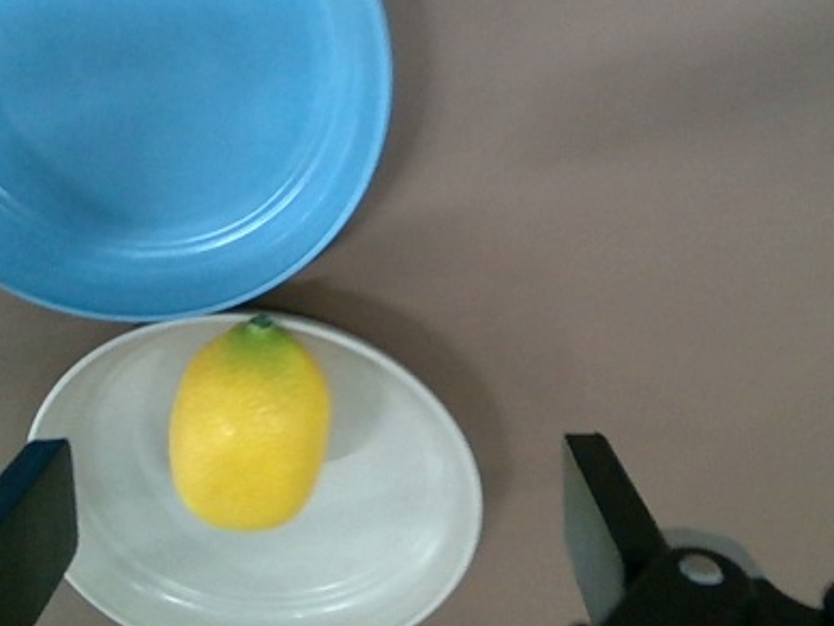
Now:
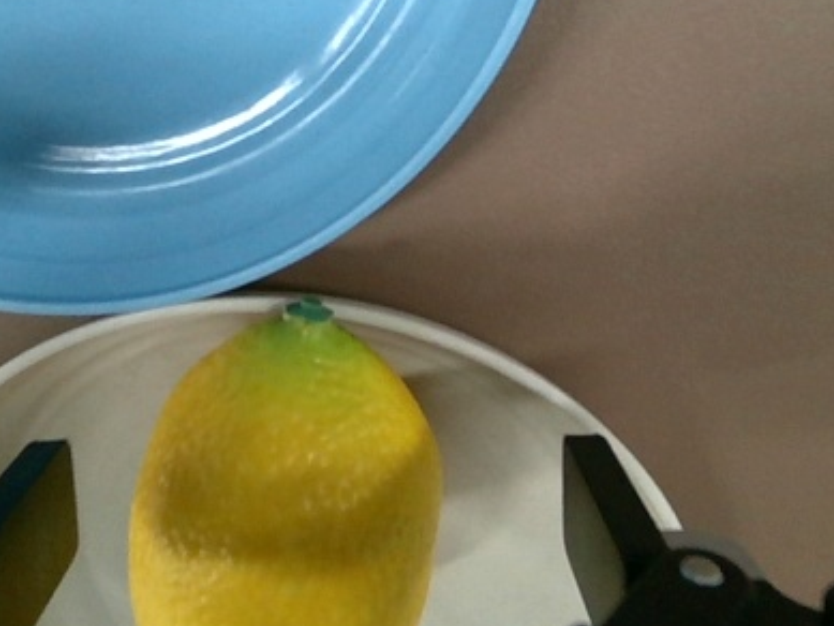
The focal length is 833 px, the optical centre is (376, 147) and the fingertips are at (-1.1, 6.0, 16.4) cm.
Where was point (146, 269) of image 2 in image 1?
[176, 297]
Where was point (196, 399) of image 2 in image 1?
[204, 367]
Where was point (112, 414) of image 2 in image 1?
[155, 374]
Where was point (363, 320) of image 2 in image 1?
[293, 327]
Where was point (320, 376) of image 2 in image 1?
[265, 355]
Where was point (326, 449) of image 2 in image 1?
[271, 393]
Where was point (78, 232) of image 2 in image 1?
[137, 276]
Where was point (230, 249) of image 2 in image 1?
[223, 287]
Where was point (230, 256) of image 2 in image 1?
[224, 290]
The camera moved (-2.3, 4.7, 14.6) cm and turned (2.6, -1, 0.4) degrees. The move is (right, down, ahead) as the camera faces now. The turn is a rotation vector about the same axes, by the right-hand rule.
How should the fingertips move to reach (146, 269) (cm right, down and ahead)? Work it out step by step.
Same point in image 1: (176, 297)
Lens distortion: small
Corrected for the turn = (176, 297) rotated by (-2.6, 1, -0.4) degrees = (191, 337)
Shift in y = 337 - 269 = 68 px
Pixels from centre = 337 - 147 = 190 px
Depth = (focal length · move down - pixels from centre · move ahead) / shift = (833 · 4.7 - 190 · 14.6) / 68 = (3915.1 - 2774) / 68 = 1141.1 / 68 = 16.8 cm
Right of the camera = (x - centre x) · depth / focal length = (146 - 376) · 16.8 / 833 = -4.6 cm
Down from the camera = (y - centre y) · depth / focal length = (269 - 147) · 16.8 / 833 = 2.5 cm
Offset = (right, down, depth) - fingertips = (-4.6, 2.5, 16.8) - (-1.1, 6.0, 16.4) = (-3.5, -3.5, 0.4) cm
Between the fingers? no
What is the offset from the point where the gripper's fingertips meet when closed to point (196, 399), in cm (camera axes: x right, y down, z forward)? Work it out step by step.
Same point in image 1: (204, 367)
Lens distortion: small
Corrected for the turn = (204, 367) rotated by (-2.6, 1, -0.4) degrees = (219, 408)
Shift in x = 219 - 196 = 23 px
Pixels from centre = 219 - 376 = -157 px
Depth = (focal length · move right - pixels from centre · move ahead) / shift = (833 · (-2.3) - (-157) · 14.6) / 23 = (-1915.9 - (-2292.2)) / 23 = 376.3 / 23 = 16.4 cm
Right of the camera = (x - centre x) · depth / focal length = (196 - 376) · 16.4 / 833 = -3.5 cm
Down from the camera = (y - centre y) · depth / focal length = (399 - 147) · 16.4 / 833 = 5.0 cm
Offset = (right, down, depth) - fingertips = (-3.5, 5.0, 16.4) - (-1.1, 6.0, 16.4) = (-2.4, -1.0, 0.0) cm
Between the fingers? maybe
